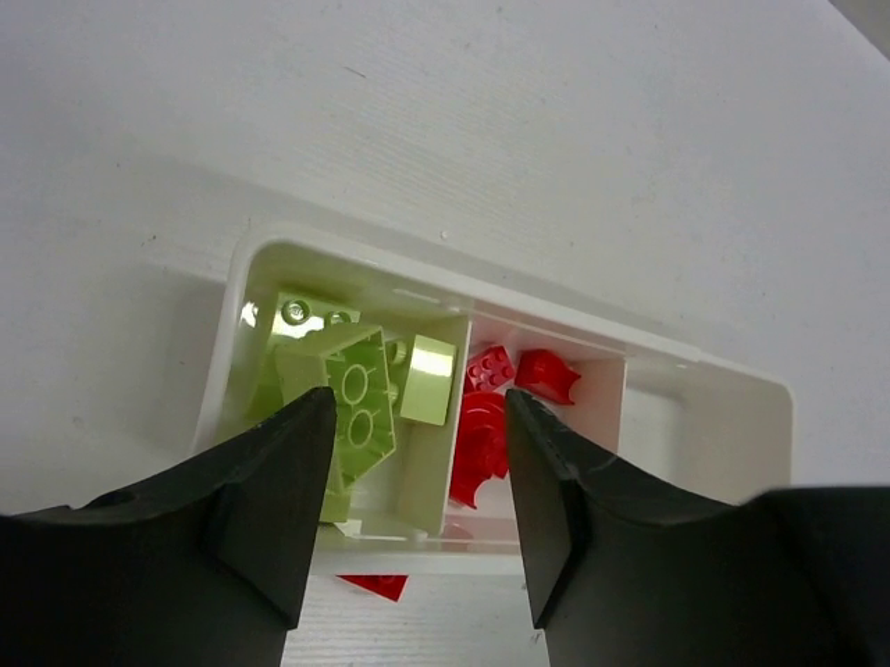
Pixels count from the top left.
what's the side-to-side gap from the fingers to the red lego at 545,375
(in mm) Leave out the unit. Positive means right.
+52
what's the forward distance to the red lego at 545,375 from the fingertips along the gripper's pointing direction
(in mm) Leave out the unit.
65
